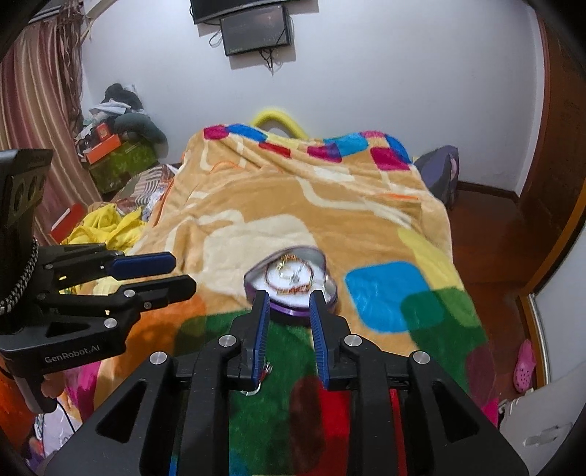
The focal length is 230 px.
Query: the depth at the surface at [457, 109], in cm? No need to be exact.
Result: 94 centimeters.
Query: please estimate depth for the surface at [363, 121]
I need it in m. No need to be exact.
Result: 1.21 meters.
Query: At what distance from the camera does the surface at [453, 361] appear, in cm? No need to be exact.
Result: 16 centimeters.
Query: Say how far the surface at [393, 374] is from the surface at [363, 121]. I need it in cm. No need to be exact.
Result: 147 centimeters.
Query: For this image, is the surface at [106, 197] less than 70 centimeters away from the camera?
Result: No.
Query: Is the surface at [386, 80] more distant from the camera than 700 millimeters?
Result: Yes.
